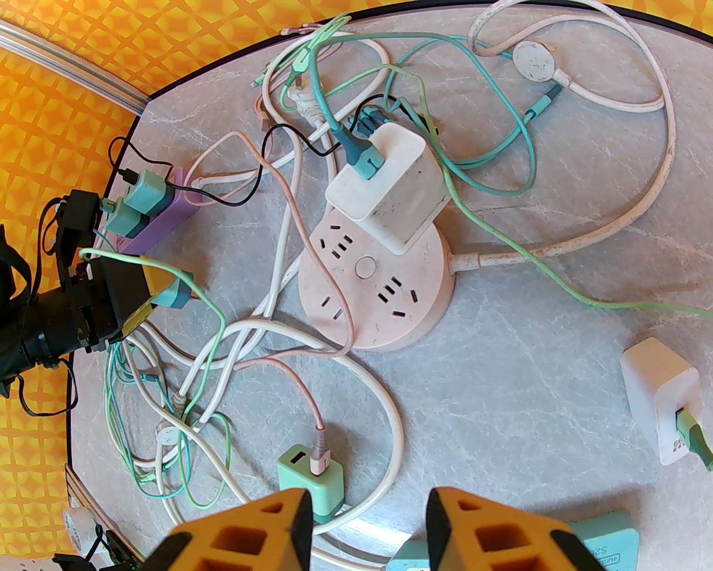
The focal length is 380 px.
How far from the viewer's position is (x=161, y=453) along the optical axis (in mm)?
321

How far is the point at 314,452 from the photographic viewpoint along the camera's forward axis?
20.9 centimetres

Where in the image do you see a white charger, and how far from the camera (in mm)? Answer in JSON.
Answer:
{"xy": [390, 184], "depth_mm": 169}

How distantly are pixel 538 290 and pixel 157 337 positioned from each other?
0.360 meters

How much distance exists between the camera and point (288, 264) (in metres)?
0.296

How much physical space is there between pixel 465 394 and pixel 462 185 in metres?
0.139

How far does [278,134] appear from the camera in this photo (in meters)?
0.331

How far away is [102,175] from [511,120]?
2.226 ft

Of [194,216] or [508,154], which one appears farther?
[194,216]

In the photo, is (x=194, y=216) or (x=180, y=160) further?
(x=180, y=160)

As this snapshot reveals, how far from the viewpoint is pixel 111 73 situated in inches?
17.69

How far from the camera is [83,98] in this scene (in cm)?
44.0

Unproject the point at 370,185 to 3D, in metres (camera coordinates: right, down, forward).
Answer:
(0.005, -0.058, 0.174)

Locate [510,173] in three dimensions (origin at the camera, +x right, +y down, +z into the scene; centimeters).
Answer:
(10.2, -9.1, 22.8)

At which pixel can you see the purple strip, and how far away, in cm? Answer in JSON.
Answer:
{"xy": [166, 214], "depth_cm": 35.2}

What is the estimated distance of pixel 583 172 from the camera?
0.672 ft

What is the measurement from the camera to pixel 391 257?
0.735ft

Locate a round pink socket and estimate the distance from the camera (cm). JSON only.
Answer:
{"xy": [374, 278], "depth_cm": 22.6}

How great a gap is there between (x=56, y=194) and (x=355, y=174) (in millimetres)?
616

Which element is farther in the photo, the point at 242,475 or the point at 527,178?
the point at 242,475
